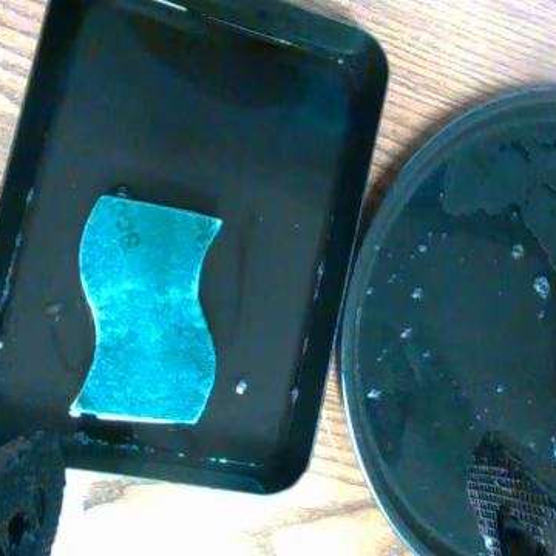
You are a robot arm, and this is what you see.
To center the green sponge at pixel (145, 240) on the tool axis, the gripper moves 6.7 centimetres left and 3.0 centimetres down.
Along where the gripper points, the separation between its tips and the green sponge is 18.5 centimetres.
